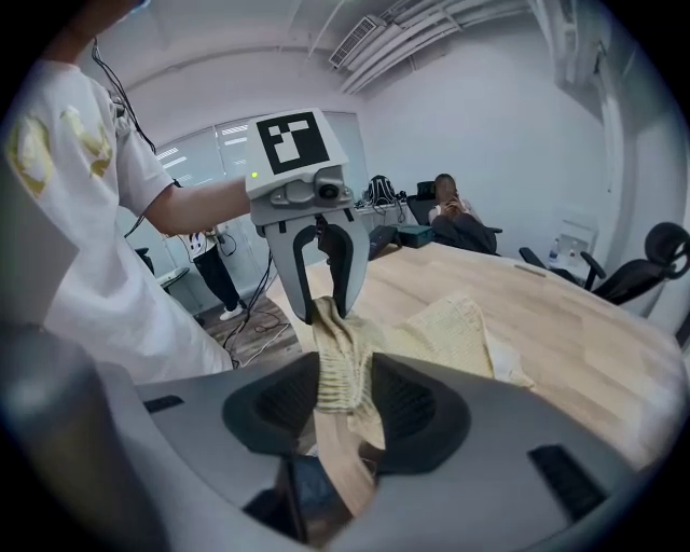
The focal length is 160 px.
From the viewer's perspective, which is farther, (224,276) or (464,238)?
(224,276)

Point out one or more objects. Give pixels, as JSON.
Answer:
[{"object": "table", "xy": [561, 325]}]

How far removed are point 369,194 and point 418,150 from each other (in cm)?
92.8

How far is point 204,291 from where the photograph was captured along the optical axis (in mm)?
1923

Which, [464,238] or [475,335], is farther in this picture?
[464,238]

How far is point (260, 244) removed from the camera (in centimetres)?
218.9

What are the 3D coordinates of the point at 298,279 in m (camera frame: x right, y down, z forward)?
(-0.042, 0.006, 0.144)

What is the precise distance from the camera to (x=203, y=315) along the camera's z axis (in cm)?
190.0

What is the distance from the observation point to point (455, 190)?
1.10 metres

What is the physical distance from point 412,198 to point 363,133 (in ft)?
6.77

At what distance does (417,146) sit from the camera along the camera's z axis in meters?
1.75

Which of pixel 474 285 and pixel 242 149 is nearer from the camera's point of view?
pixel 474 285

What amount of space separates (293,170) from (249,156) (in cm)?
3.9

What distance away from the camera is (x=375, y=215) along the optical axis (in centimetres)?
221.1

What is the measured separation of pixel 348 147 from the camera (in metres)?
2.42

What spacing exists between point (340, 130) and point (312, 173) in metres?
3.18

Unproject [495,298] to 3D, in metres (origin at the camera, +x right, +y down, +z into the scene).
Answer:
(0.380, 0.063, 0.320)

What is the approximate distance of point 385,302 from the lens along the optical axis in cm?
40.6
